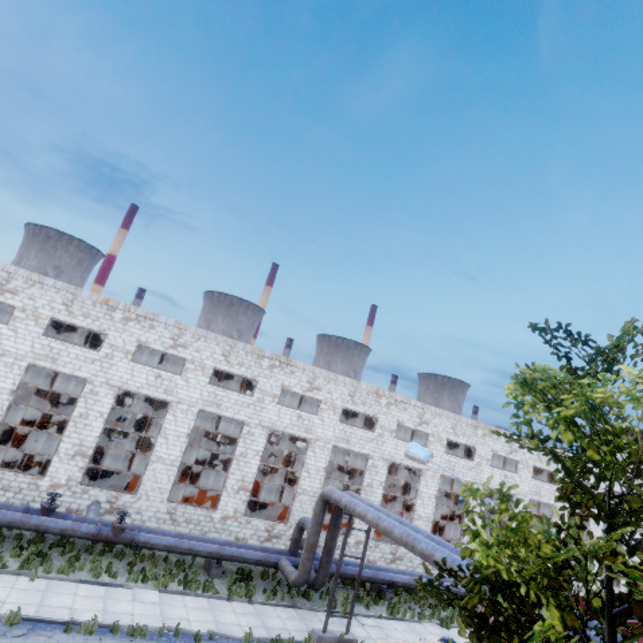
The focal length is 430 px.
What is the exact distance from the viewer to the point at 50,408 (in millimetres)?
38653

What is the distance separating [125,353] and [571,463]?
23.3 metres

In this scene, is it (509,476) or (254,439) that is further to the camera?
(509,476)

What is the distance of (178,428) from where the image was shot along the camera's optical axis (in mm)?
25355

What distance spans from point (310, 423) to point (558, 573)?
23.9 meters

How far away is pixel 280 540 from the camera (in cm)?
2696

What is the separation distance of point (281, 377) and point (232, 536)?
9395mm

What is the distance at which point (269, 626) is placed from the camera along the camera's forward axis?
18.0 meters

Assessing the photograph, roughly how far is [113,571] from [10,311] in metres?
25.5

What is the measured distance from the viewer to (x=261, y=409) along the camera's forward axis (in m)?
27.3

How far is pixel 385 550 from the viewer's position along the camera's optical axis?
2957 centimetres

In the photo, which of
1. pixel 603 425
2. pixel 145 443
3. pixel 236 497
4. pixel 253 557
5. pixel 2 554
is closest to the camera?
pixel 603 425

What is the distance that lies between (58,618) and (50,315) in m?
14.5

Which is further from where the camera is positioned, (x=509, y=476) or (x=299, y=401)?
(x=299, y=401)

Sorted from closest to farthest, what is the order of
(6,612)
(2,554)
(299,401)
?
(6,612) < (2,554) < (299,401)

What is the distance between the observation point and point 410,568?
30167 millimetres

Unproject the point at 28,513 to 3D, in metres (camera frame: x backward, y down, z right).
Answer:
(-19.50, 8.20, -12.55)

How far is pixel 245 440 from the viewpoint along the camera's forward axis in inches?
1053

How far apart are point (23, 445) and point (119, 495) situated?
1417cm

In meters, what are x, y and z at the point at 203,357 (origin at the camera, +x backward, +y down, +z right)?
(-26.30, 2.12, -7.04)

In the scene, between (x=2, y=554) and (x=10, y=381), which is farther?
(x=10, y=381)

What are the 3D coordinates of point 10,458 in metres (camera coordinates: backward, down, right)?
(-25.39, 7.65, -17.52)

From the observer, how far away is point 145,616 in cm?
1610
